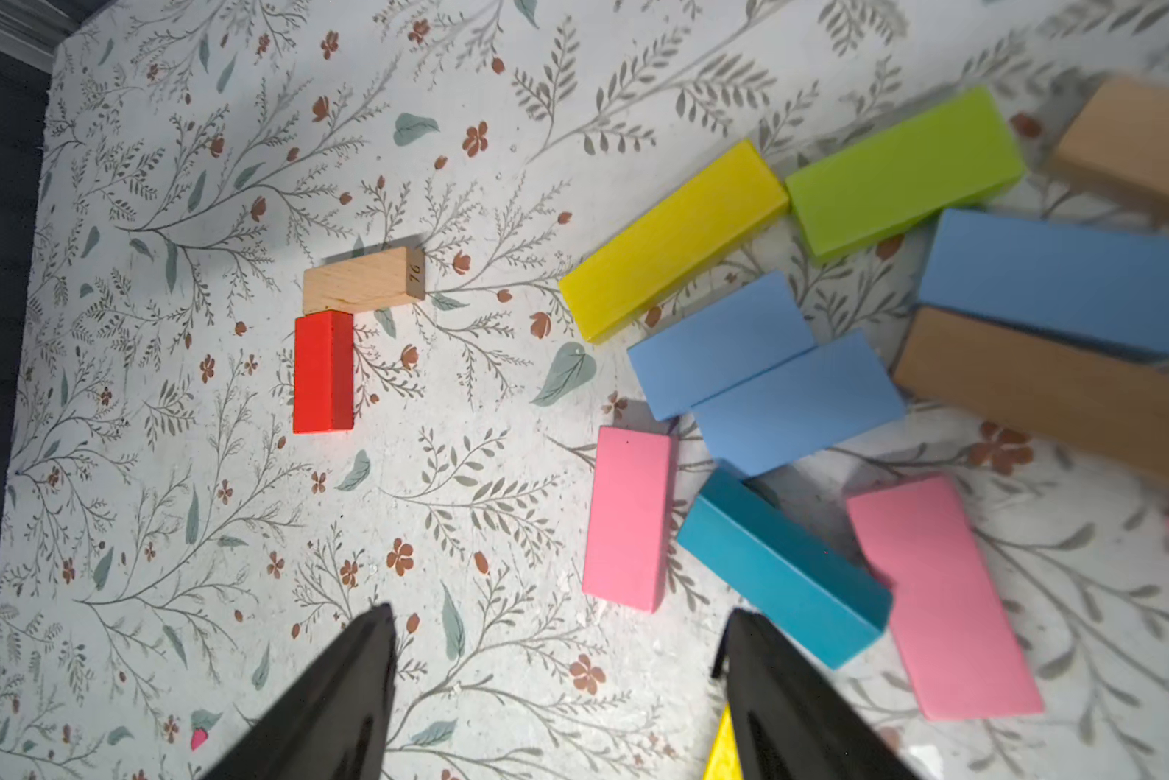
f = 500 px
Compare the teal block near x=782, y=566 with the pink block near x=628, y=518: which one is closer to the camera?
The teal block, by the look of it.
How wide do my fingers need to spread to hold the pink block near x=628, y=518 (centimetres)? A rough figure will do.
Around 3 centimetres across.
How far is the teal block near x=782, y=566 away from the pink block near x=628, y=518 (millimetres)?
It's about 55 millimetres.
